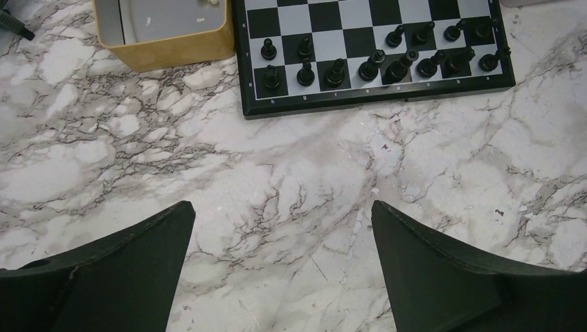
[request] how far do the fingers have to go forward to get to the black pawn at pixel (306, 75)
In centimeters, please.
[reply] About 17 cm.
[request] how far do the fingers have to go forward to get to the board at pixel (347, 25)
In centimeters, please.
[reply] About 23 cm.
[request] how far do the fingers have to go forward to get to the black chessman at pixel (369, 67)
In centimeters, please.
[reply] About 18 cm.
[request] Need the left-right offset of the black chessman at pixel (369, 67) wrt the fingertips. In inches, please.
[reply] Probably 3 in right.
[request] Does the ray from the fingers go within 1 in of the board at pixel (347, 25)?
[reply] nope
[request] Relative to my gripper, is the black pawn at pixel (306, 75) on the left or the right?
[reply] The answer is right.
